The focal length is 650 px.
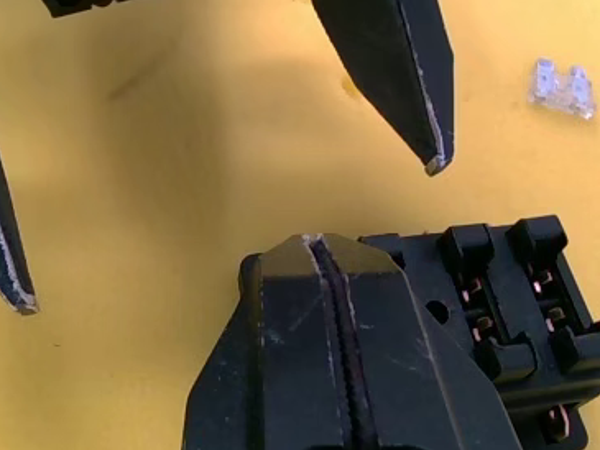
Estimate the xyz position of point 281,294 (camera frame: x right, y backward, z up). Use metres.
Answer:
(-0.002, -0.076, -0.008)

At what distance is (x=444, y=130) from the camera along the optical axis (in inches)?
4.90

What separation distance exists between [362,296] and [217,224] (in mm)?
85

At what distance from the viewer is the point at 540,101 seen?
0.196 meters

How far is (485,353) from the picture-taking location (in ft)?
0.404

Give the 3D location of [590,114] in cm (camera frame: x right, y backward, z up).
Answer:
(8.6, -19.6, 3.3)

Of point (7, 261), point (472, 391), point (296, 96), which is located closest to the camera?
point (472, 391)

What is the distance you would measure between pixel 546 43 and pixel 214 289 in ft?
0.446

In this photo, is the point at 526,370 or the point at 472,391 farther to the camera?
the point at 526,370

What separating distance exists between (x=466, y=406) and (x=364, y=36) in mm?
91

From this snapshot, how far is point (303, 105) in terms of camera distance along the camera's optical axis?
178 millimetres

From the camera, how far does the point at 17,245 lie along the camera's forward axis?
0.097 metres

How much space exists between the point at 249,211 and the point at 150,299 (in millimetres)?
33

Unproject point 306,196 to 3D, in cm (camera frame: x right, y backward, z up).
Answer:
(0.2, -16.5, 0.7)

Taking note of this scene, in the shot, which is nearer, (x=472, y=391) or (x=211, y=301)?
(x=472, y=391)

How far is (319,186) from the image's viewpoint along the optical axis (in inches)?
6.59

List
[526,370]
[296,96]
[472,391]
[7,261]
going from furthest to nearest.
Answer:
[296,96] > [526,370] > [7,261] > [472,391]

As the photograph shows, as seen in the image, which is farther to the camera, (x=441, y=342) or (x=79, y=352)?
(x=79, y=352)

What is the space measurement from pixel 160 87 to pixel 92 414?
3.42 inches

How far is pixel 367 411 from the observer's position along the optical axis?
0.063 meters

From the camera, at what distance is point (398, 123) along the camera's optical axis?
13.4 cm

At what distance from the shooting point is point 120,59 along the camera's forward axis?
0.174 metres

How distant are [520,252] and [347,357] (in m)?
0.081
